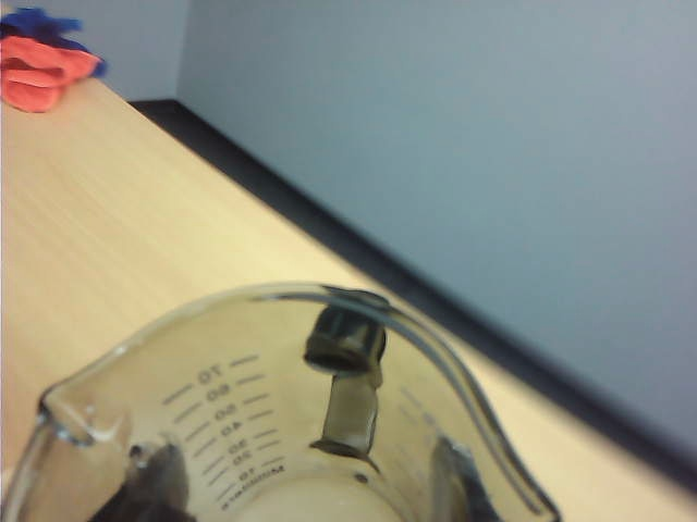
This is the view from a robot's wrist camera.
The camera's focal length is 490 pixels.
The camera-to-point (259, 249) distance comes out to 0.56 metres.
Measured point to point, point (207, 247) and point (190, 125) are 1.97 metres apart.
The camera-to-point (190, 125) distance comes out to 2.30 metres.
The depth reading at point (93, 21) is 1.82 metres.
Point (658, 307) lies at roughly 1.33 metres from the camera.
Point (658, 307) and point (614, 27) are 0.72 metres apart.
